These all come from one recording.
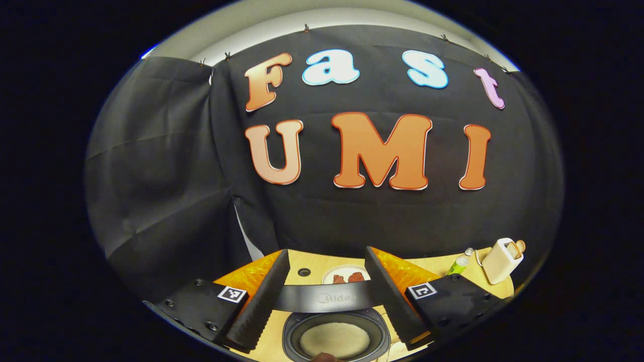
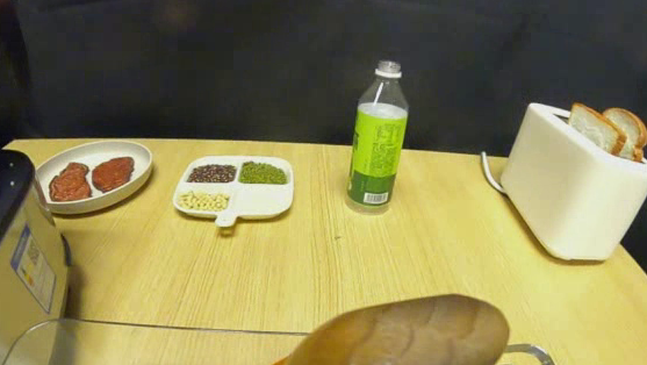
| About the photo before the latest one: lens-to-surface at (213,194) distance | 0.76 meters |
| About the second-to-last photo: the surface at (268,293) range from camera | 0.08 meters |
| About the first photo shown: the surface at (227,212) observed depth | 0.87 meters |
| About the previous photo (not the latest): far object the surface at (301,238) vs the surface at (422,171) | The surface at (301,238) |
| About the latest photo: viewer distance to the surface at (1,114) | 0.64 meters |
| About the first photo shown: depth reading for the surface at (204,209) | 0.68 meters |
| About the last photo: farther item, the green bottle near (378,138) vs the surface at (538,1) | The surface at (538,1) |
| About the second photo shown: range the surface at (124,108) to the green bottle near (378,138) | 0.55 meters |
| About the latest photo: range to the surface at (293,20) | 0.60 meters |
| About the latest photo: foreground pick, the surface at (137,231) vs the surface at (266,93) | The surface at (137,231) |
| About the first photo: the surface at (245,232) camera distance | 1.01 meters |
